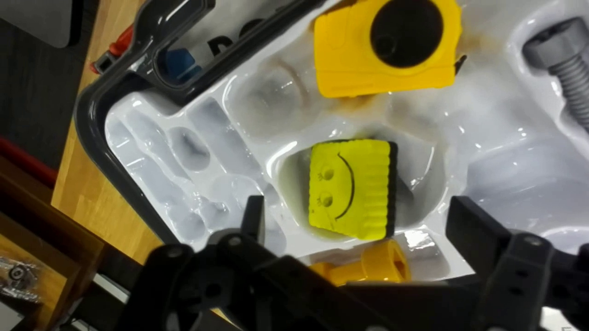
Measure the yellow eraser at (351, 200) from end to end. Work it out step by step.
True size ≈ 4.8 cm
Endpoints: (350, 236), (354, 139)
Apparent size = √((354 - 350)² + (236 - 139)²) = 97 px
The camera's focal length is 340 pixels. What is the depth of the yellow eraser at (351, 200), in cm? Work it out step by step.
Depth = focal length · true size / apparent size = 340 · 4.8 / 97 = 16.8 cm
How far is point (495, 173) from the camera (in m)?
0.189
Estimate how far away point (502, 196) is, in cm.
19.3
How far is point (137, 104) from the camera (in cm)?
19.8
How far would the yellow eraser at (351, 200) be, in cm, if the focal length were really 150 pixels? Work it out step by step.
Depth = focal length · true size / apparent size = 150 · 4.8 / 97 = 7.4 cm
